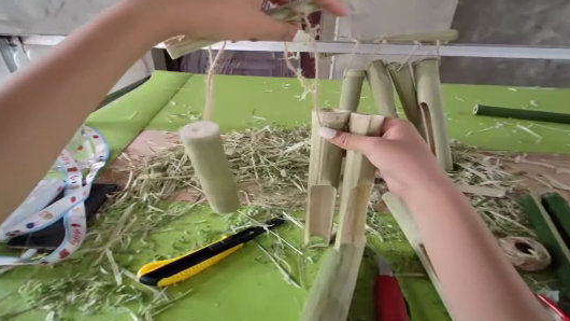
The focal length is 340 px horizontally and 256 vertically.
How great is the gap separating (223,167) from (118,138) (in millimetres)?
507

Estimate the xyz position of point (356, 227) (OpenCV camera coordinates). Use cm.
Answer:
(7.8, 9.6, 39.4)

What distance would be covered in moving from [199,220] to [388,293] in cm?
26.7

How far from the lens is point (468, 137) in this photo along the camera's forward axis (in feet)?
2.67

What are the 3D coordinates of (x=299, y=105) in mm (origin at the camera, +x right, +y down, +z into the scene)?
(44, -225, 1034)

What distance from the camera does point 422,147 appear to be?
11.49 inches

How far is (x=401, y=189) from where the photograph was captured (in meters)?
0.30

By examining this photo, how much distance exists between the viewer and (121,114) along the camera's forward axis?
0.89 m

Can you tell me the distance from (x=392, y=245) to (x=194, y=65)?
203.3 cm

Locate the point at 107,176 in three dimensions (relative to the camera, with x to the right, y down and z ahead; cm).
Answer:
(-31.6, 3.6, 60.4)

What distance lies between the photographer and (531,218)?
1.688 ft

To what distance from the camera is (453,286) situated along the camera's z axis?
0.28 meters

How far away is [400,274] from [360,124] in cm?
24.6

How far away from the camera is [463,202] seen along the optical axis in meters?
0.27

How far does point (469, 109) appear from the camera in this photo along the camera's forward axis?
100.0 cm

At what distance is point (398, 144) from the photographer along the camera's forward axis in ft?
0.97
